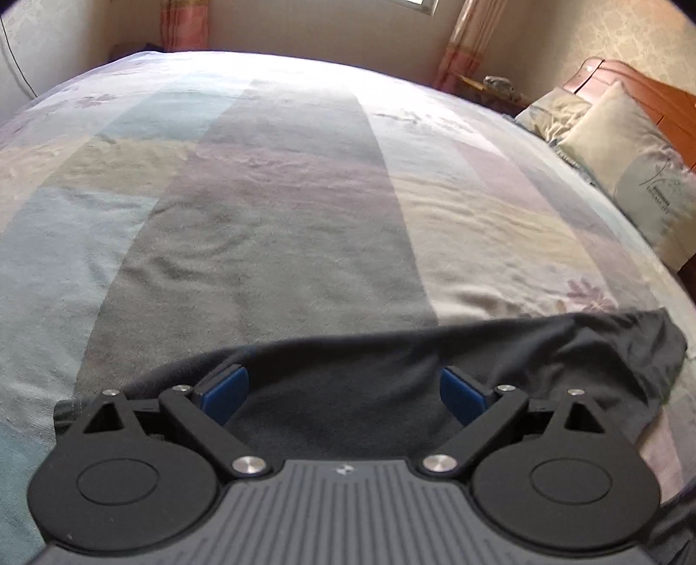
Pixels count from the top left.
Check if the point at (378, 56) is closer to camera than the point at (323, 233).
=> no
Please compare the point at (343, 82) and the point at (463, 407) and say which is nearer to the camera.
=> the point at (463, 407)
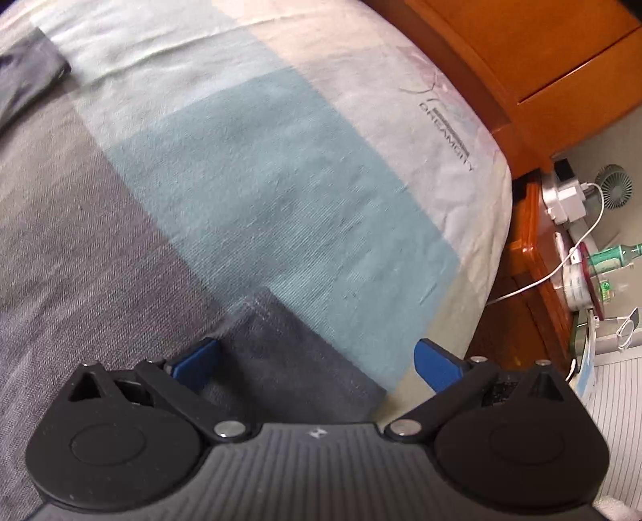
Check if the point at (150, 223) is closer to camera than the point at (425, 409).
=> no
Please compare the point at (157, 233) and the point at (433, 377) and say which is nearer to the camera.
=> the point at (433, 377)
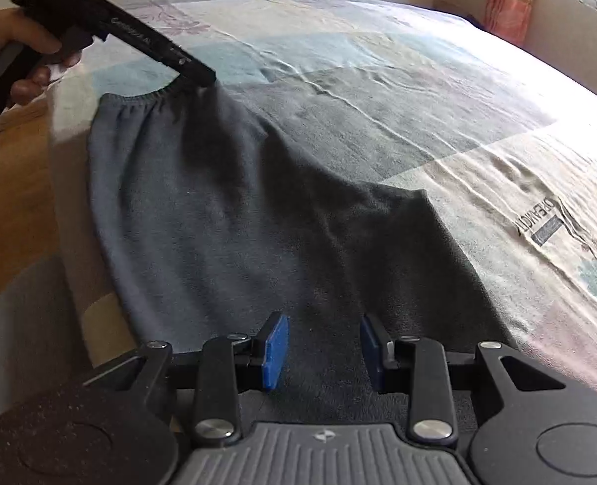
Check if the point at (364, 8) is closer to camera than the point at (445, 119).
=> no
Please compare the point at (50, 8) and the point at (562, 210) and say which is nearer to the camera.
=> the point at (50, 8)
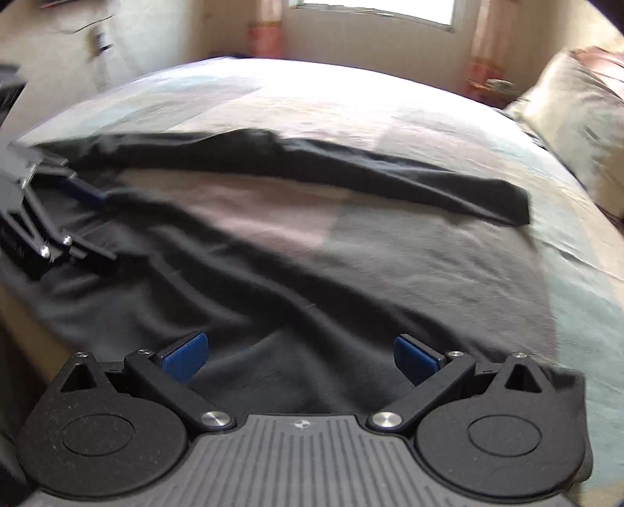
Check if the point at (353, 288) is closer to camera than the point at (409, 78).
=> yes
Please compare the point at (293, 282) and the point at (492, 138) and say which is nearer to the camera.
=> the point at (293, 282)
